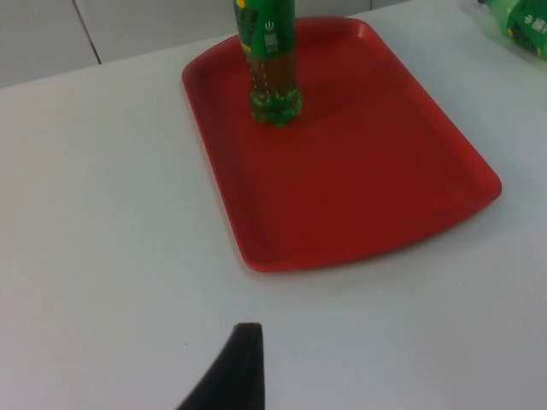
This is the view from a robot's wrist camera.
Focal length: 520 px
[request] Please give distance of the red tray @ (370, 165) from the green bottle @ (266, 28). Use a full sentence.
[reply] A string stretched from the red tray @ (370, 165) to the green bottle @ (266, 28) would measure 171 mm.
